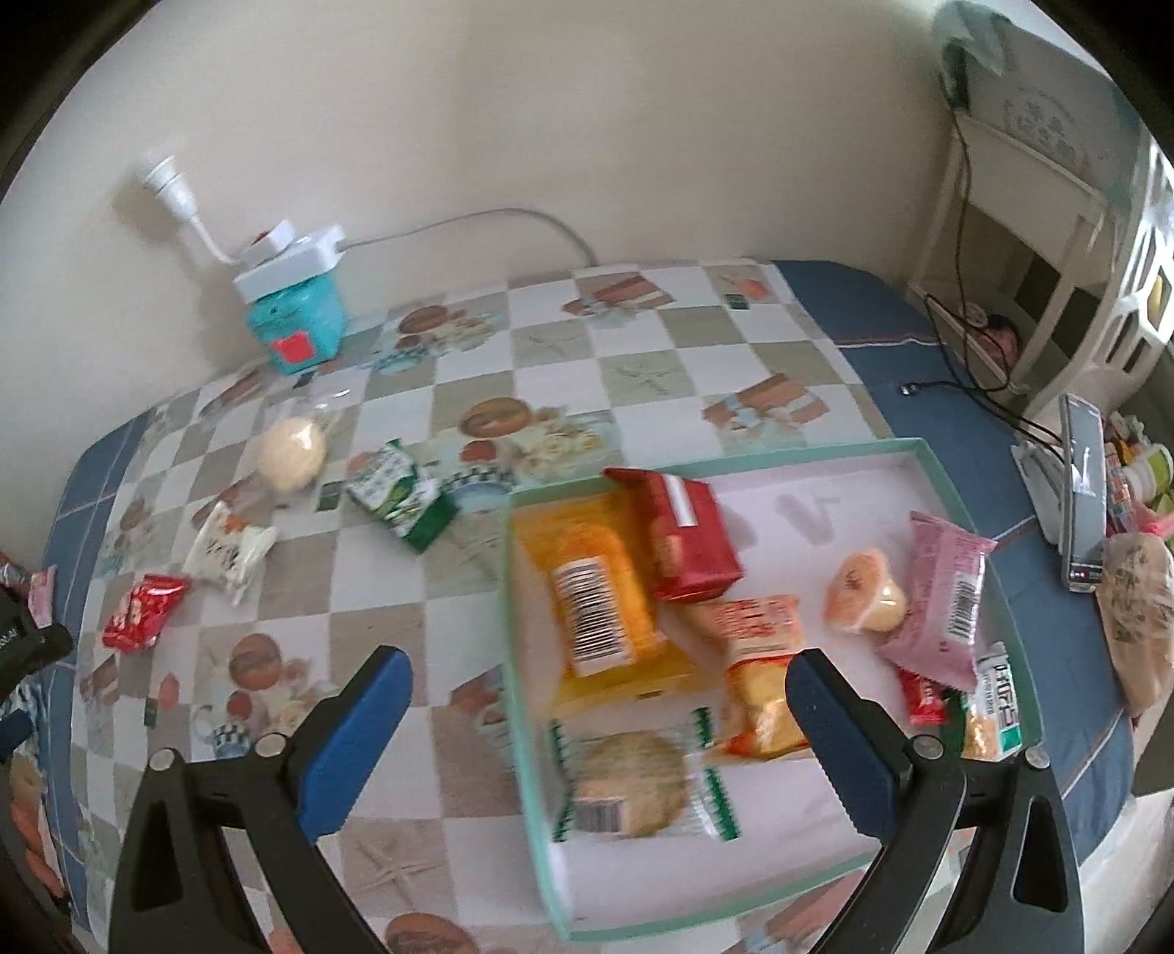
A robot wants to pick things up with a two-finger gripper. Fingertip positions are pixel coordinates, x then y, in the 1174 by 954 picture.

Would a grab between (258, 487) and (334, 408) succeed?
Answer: Yes

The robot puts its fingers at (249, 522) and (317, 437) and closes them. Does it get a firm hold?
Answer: No

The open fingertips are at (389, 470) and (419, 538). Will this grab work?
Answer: No

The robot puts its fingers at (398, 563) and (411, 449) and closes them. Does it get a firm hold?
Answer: Yes

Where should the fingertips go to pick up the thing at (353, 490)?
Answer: [[368, 537], [437, 469]]

